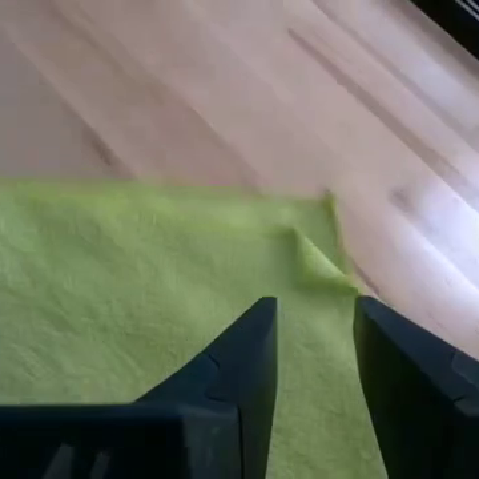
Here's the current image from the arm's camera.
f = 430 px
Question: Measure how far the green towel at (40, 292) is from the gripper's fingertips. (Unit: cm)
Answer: 8.9

